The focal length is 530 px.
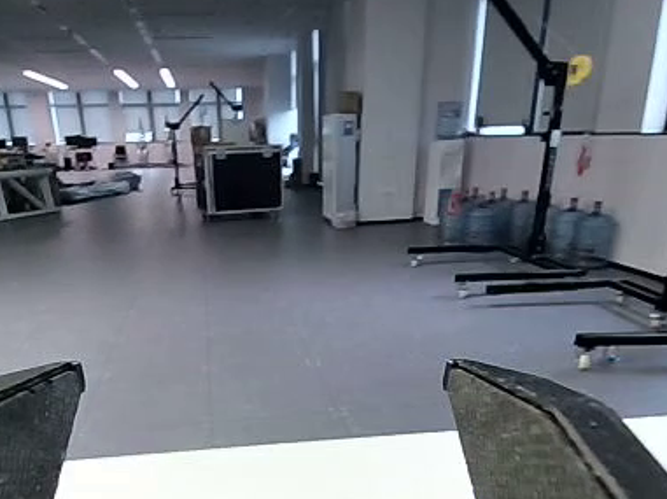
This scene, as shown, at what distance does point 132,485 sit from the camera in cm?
40.1

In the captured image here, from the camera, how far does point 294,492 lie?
40.2 centimetres

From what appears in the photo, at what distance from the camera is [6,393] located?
0.226 feet

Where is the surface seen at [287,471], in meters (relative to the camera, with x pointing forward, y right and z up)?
(0.428, -0.038, -0.189)

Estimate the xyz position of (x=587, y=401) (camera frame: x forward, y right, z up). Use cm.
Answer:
(6.9, 3.2, -1.9)

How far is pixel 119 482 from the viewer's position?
1.328 feet

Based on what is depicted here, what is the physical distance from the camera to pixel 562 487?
6.3cm

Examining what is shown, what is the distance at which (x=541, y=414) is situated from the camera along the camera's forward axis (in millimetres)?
68

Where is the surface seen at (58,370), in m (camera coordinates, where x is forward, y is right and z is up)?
(0.084, -0.047, -0.020)

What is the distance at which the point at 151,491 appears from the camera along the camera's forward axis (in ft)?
1.30

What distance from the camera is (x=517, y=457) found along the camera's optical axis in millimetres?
72

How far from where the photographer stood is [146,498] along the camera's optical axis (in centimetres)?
38.7
